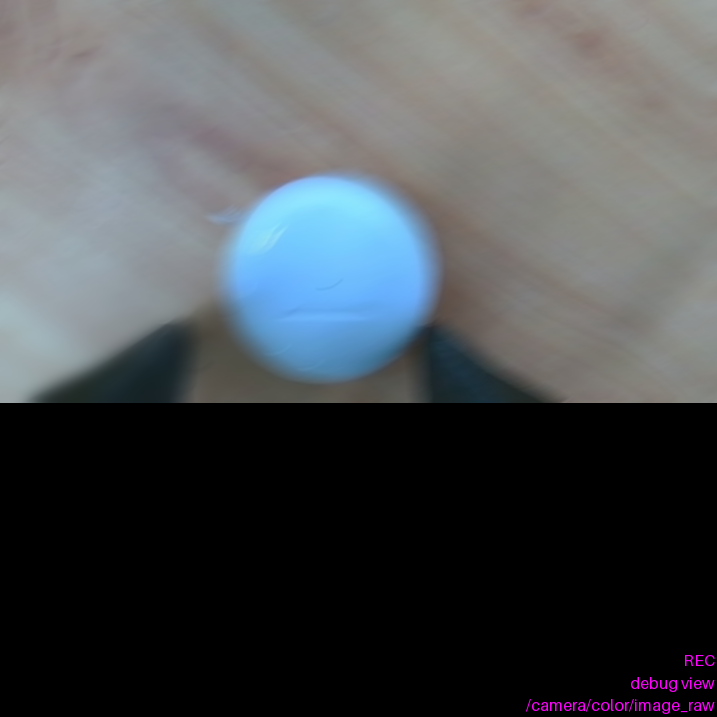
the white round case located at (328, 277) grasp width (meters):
0.048
